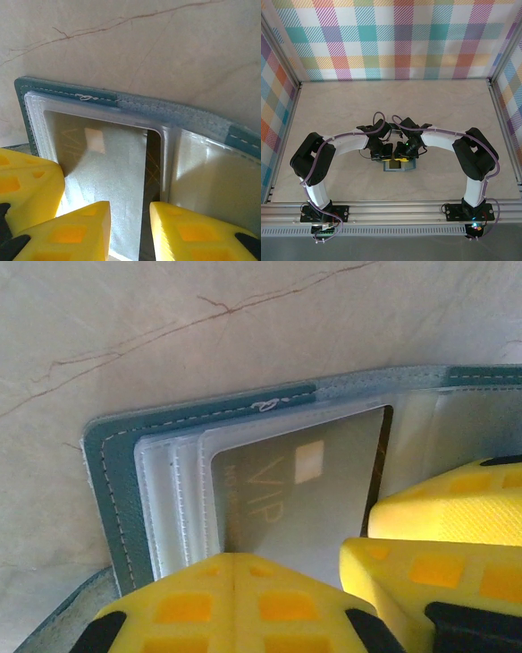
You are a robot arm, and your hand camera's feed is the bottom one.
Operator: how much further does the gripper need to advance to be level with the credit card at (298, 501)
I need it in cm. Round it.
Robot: 1 centimetre
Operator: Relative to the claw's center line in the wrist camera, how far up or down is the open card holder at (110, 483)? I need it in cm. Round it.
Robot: 3 centimetres up
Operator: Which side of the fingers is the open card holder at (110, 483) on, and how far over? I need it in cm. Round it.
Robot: 3 centimetres left
